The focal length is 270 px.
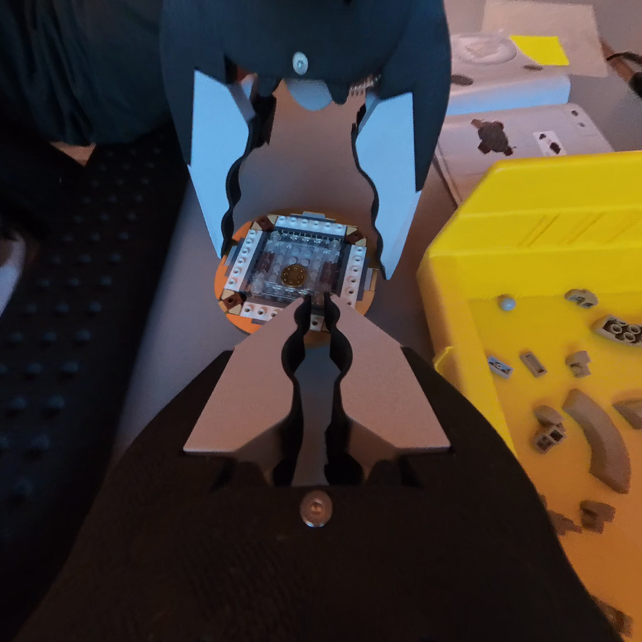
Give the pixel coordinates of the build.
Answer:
(243, 257)

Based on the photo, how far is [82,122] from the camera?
0.793 ft

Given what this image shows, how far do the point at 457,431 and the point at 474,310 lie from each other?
0.515 ft

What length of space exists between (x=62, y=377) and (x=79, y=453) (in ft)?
0.159

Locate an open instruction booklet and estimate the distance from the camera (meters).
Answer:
(521,132), 0.282 meters

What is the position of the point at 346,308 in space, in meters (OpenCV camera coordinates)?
(0.011, -0.005, 0.118)

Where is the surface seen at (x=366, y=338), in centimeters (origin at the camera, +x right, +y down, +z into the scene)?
(1.7, 0.7, 10.0)

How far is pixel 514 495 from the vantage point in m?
0.056

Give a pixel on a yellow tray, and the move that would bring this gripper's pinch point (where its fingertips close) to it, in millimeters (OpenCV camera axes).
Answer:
(521,243), offset (118, -32, 4)

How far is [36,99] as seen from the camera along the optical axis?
0.742 feet

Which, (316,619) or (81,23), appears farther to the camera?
(81,23)

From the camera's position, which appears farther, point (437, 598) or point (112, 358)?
point (112, 358)

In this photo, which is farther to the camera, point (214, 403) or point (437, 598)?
point (214, 403)

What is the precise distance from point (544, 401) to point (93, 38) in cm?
39.4

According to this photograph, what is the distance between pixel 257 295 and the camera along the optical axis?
16.2 centimetres

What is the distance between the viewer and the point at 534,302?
0.199m

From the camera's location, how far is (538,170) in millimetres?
120

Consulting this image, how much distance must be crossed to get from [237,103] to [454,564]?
6.30 inches

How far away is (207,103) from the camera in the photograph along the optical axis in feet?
0.377

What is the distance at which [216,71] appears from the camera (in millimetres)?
107
